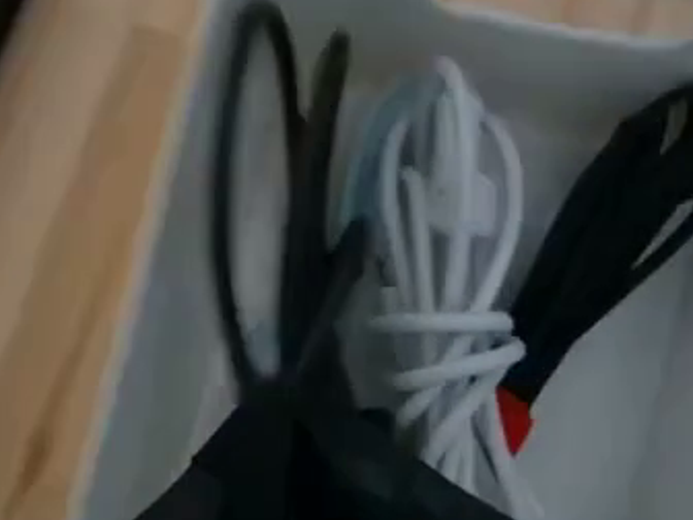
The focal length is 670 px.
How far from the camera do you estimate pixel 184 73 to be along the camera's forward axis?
211 mm

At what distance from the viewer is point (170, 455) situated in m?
0.179

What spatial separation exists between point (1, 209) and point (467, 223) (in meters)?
0.146

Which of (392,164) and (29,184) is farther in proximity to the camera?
(29,184)

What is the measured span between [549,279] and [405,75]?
68 millimetres

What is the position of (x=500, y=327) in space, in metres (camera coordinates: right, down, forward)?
(0.034, 0.015, 0.157)

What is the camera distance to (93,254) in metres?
0.203

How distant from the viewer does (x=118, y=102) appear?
8.20 inches

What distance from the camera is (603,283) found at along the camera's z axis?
18.4 cm

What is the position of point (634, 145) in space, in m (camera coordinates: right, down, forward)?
(0.073, -0.029, 0.188)

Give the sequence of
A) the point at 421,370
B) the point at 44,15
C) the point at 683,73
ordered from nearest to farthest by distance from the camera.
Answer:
the point at 421,370 → the point at 683,73 → the point at 44,15

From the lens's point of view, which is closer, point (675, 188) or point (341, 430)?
point (341, 430)

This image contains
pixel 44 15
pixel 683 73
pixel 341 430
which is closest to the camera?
pixel 341 430

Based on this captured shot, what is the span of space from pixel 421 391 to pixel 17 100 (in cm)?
15.8

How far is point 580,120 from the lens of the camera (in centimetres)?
20.3

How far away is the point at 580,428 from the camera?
0.198 meters

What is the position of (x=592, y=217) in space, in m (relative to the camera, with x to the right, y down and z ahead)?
(0.062, -0.011, 0.186)

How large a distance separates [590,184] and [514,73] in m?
0.036

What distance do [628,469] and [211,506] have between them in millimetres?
166

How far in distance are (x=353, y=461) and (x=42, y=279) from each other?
160 millimetres

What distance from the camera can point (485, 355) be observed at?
0.508ft

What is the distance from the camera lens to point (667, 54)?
0.603 feet

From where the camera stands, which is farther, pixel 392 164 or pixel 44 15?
pixel 44 15
